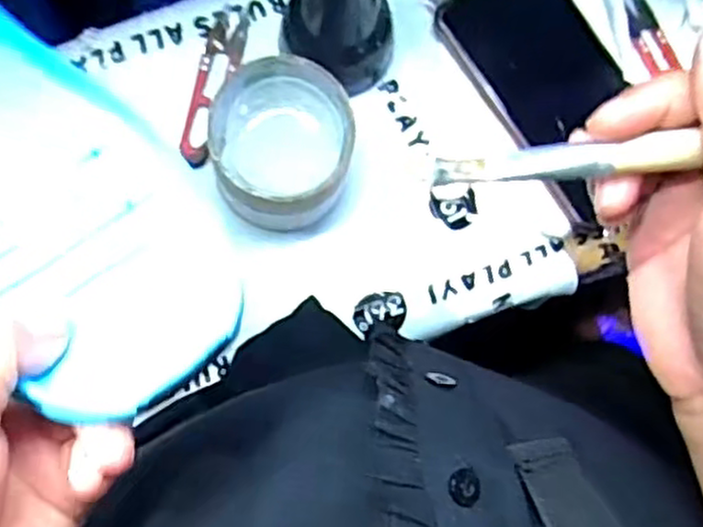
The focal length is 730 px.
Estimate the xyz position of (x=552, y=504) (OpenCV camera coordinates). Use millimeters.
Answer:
(71, 86, 253)

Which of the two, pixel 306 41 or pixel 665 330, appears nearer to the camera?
pixel 665 330

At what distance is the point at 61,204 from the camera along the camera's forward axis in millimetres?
268

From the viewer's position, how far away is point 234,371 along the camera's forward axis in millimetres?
430

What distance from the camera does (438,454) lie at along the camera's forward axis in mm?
250

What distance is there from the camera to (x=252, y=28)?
49.2cm

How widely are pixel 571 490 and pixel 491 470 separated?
0.04 m

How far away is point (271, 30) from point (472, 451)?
0.33 m

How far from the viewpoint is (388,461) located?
24.8cm

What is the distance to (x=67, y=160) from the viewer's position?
0.916 ft

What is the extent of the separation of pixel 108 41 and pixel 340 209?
0.17 metres

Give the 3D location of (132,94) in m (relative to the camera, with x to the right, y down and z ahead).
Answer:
(-0.136, -0.100, 0.471)

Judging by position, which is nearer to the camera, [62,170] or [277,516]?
[277,516]

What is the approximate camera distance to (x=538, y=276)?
0.48 m

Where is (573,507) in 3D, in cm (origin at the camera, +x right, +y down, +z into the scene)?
(7.9, 8.8, 25.5)

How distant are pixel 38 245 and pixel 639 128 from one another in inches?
7.98

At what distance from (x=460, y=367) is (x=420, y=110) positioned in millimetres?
215

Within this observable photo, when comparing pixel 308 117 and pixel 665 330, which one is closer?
pixel 665 330

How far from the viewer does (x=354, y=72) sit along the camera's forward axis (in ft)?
1.56

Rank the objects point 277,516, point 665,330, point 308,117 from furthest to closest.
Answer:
point 308,117 → point 665,330 → point 277,516

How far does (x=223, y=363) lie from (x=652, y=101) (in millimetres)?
275

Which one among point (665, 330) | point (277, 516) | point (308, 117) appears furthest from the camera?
point (308, 117)

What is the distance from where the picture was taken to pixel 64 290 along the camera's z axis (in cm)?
24.3
